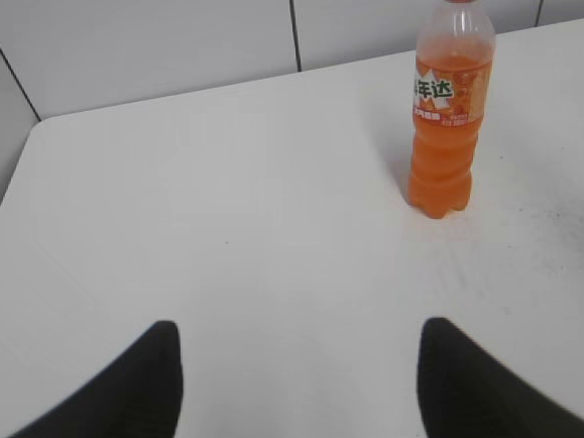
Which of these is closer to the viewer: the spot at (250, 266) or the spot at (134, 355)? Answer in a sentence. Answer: The spot at (250, 266) and the spot at (134, 355) differ in depth, and the closer of them is the spot at (134, 355).
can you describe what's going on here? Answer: a plastic bottle of orange drink stands toward the back right of a plain white surface. two dark, blurry gripper tips show at the bottom edge, and the rest of the surface is mostly empty.
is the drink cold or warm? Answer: can't tell from a photo.
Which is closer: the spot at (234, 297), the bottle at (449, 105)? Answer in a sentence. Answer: Out of the spot at (234, 297) and the bottle at (449, 105), closest to the camera is the bottle at (449, 105).
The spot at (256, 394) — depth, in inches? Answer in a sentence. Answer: The distance between the lens and the spot at (256, 394) is 15.4 inches.
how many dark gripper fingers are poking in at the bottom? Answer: there are two of them.
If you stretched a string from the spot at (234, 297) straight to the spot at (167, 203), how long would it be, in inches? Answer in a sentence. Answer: As the crow flies, the spot at (234, 297) to the spot at (167, 203) is 6.4 inches.
